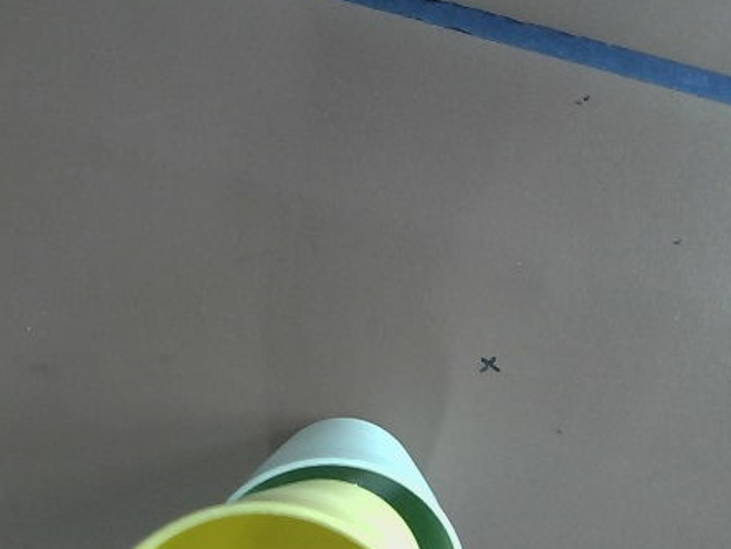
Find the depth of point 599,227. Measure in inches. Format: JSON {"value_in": 11.5}
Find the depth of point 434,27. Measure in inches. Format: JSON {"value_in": 11.3}
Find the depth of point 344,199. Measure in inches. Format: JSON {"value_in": 11.5}
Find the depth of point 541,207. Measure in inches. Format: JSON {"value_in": 11.4}
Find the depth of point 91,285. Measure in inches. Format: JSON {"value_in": 11.6}
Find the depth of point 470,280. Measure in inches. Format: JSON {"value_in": 11.5}
